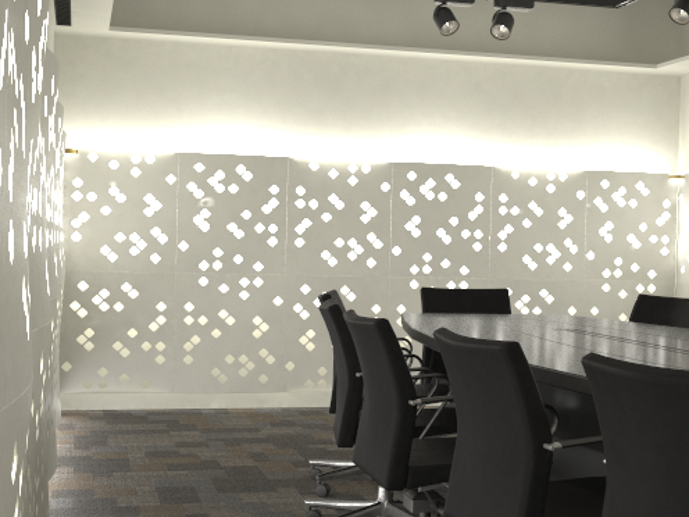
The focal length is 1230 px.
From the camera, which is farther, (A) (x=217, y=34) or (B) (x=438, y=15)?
(A) (x=217, y=34)

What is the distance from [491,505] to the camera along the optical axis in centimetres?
264

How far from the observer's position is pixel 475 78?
23.7 ft

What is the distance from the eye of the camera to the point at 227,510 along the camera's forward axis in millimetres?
4337

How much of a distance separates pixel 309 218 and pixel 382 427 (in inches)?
145

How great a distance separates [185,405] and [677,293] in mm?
2977

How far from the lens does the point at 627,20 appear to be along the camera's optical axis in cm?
741

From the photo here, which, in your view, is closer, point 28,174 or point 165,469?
point 28,174

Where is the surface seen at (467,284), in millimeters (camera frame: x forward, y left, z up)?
(7228, -725, -152)

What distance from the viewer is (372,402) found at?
3.34 metres

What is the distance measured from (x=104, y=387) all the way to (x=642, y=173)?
3.35m

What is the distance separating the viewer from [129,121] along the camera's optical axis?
6.81 meters

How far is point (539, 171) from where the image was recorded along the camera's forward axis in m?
7.18

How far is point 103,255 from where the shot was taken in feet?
21.8

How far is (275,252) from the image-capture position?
270 inches

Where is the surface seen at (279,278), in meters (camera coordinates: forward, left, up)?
(6.86, 0.35, -0.11)

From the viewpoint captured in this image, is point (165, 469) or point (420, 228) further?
point (420, 228)

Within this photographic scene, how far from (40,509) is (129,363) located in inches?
141

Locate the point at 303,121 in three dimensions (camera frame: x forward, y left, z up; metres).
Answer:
(7.01, 0.23, 0.77)

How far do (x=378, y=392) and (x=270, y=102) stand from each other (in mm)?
3910

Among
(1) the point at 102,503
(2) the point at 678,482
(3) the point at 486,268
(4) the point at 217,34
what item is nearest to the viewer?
(2) the point at 678,482

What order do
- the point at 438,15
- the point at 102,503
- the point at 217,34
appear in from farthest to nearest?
the point at 217,34, the point at 438,15, the point at 102,503

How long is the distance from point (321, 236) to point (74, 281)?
4.42ft
